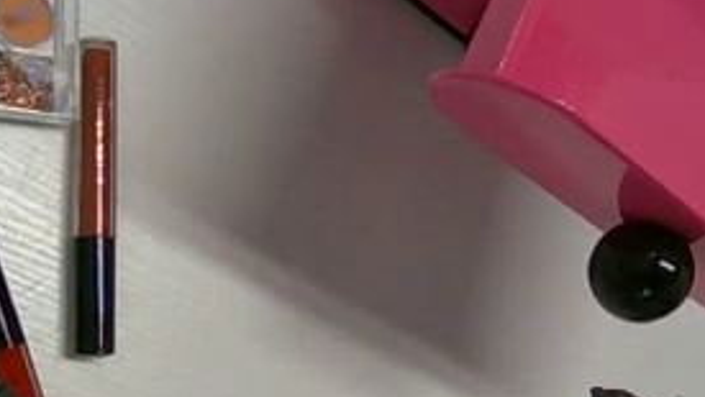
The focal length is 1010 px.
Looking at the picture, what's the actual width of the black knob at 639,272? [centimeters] Something like 3.1 cm.
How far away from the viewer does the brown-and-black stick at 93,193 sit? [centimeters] It's about 32.5 cm away.
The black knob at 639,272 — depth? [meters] It's 0.287 m away.
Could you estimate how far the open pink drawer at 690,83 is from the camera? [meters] It's 0.328 m away.
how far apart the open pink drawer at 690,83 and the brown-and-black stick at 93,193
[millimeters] 198 mm or so.
